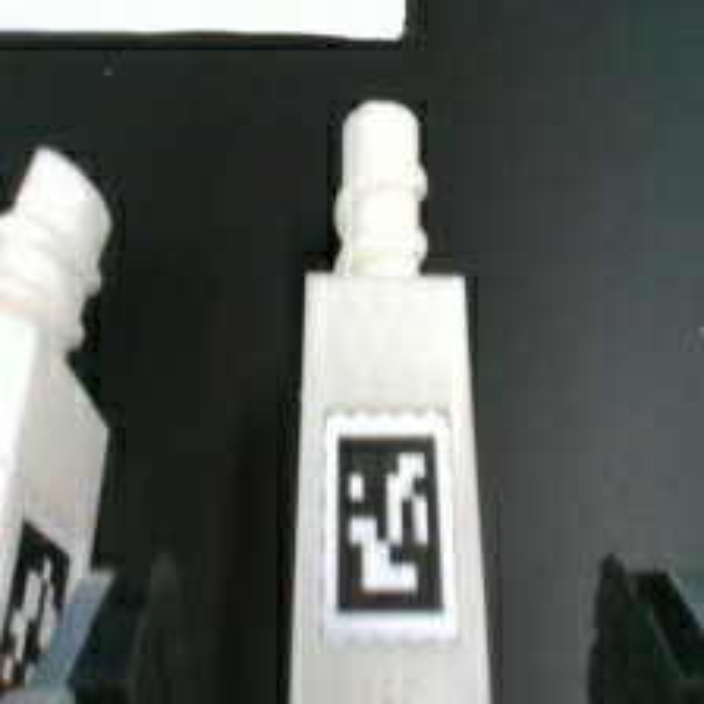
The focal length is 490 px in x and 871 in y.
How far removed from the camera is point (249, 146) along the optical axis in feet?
0.53

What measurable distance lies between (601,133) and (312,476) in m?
0.12

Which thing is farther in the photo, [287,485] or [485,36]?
[485,36]

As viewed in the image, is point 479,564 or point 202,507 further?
point 202,507

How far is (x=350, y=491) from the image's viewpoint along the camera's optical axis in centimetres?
9.7

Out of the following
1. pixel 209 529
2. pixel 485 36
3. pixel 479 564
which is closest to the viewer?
pixel 479 564

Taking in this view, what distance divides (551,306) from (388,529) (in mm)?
78

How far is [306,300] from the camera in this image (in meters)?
0.11

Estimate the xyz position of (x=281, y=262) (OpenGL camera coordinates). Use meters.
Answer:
(-0.023, 0.014, -0.150)

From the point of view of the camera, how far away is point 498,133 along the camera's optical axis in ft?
0.54

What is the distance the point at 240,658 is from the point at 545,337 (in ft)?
0.32

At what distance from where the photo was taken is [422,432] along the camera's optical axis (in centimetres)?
10.0

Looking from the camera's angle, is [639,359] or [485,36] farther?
[485,36]

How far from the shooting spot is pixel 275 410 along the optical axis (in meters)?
0.14

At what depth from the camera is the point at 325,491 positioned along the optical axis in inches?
3.81

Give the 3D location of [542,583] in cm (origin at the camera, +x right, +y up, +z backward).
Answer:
(4.7, -3.4, -12.6)

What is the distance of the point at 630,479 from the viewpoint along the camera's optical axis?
5.27 inches

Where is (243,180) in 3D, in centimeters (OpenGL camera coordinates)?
(-3.6, 2.9, -15.7)

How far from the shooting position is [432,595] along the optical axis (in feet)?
0.30

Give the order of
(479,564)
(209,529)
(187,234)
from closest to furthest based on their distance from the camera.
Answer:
(479,564), (209,529), (187,234)

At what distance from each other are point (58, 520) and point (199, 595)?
1.30 inches
